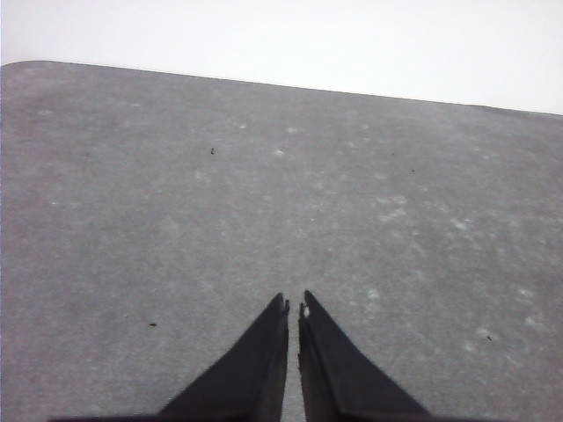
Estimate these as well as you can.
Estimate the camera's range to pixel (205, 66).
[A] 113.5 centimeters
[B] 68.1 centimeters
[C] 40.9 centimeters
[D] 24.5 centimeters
[B]
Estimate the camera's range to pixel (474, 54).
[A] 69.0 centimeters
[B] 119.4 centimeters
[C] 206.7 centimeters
[A]
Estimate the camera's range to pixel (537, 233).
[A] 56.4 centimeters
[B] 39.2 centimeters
[B]
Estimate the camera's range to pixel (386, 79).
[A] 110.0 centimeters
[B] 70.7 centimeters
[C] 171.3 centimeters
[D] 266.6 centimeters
[B]
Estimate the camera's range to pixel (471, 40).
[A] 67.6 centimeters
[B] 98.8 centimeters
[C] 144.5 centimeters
[A]
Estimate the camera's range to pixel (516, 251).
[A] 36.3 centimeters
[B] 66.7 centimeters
[A]
